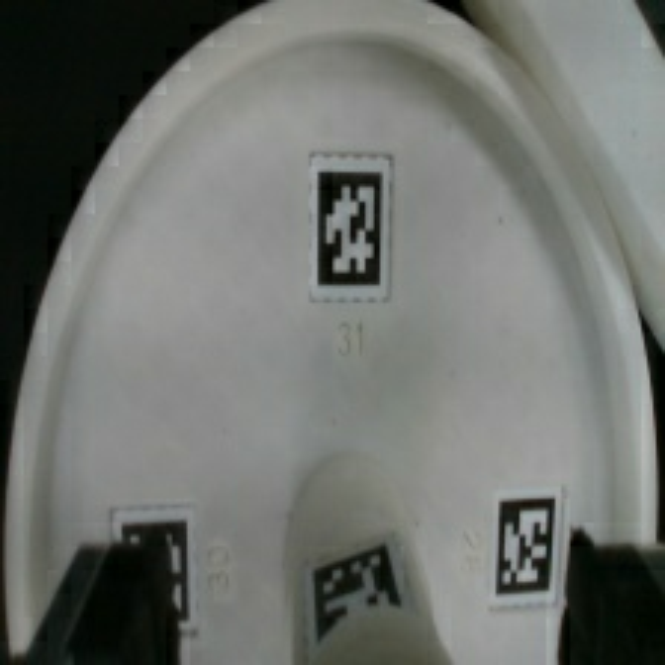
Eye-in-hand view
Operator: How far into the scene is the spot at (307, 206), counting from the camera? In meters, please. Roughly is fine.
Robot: Roughly 0.14 m from the viewpoint.
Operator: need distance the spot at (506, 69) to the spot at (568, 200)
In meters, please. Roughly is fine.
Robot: Approximately 0.03 m.
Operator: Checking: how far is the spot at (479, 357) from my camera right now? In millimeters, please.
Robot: 155 mm from the camera.
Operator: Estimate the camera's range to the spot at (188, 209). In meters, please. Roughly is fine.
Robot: The depth is 0.14 m.
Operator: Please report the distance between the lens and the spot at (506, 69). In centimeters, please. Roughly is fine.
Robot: About 13 cm.
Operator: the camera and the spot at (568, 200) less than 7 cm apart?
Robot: no
